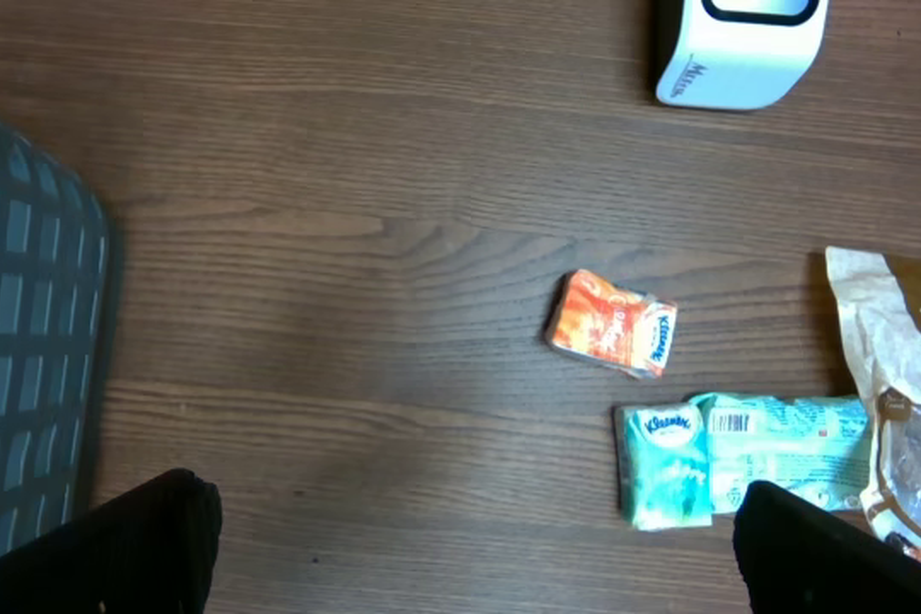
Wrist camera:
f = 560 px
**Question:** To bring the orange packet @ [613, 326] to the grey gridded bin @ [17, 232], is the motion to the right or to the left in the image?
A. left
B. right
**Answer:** A.

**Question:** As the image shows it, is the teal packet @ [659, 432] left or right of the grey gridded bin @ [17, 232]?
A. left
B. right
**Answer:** B.

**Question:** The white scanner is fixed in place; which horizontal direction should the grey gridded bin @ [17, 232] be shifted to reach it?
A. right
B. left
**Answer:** A.

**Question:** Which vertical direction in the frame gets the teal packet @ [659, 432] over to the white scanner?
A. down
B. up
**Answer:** B.

